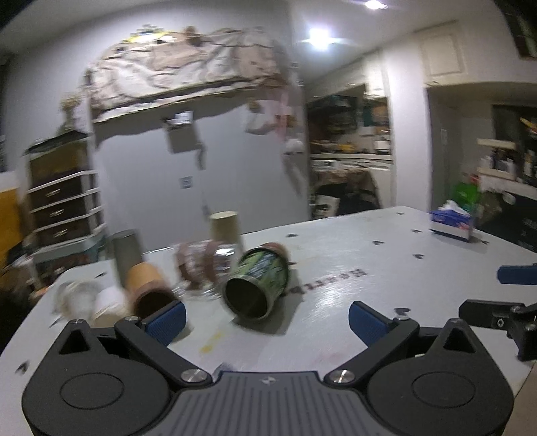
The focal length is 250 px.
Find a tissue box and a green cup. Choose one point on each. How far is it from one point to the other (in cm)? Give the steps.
Tissue box: at (448, 223), depth ≈ 53.9 cm
Green cup: at (260, 277), depth ≈ 32.6 cm
Difference across the image ≈ 50.0 cm
Depth difference = 53.9 − 32.6 = 21.3 cm
Total distance = √(difference across the image² + depth difference²) = √(50.0² + 21.3²) = 54.3 cm
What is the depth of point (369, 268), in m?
0.459
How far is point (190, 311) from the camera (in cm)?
38.2
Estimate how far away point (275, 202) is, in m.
1.385
